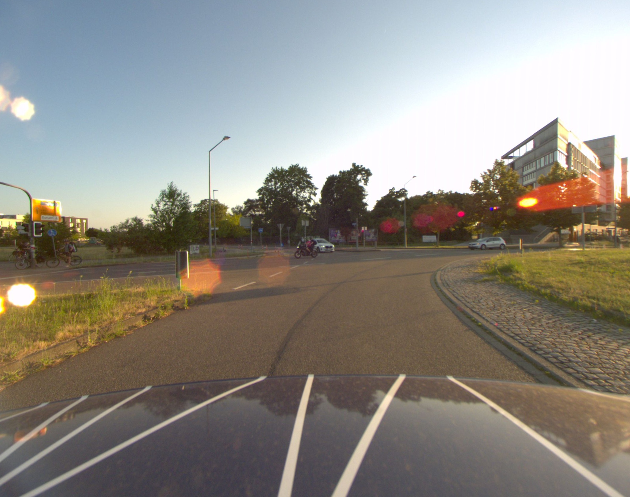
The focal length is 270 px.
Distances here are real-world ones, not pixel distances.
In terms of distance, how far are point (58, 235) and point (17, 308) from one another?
24494 mm

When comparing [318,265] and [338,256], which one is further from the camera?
[338,256]

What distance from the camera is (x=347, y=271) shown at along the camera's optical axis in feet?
42.5

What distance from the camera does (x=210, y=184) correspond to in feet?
77.6

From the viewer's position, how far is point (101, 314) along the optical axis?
17.4 ft

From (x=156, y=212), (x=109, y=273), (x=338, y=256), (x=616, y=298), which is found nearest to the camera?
(x=616, y=298)

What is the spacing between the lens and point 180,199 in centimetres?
2908

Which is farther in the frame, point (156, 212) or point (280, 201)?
point (280, 201)

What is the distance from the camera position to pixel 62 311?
18.5 feet

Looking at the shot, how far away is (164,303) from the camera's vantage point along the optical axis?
21.3 feet

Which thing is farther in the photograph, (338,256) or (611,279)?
(338,256)

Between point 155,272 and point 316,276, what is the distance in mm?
9348

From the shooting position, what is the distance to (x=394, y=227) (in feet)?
185

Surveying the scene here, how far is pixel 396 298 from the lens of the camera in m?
7.25

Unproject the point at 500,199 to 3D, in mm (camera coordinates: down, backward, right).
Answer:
(-7570, -41842, 28516)

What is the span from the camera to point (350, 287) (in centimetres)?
891

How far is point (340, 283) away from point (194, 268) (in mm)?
10707

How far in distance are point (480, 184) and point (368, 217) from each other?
19661 mm

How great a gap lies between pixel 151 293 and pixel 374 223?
6160 cm

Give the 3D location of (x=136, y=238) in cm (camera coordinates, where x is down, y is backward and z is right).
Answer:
(-98, -2566, -1713)

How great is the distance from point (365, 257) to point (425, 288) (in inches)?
491

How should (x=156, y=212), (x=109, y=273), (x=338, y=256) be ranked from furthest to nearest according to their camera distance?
1. (x=156, y=212)
2. (x=338, y=256)
3. (x=109, y=273)

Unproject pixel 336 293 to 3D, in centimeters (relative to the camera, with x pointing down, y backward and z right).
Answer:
(133, -808, 64)
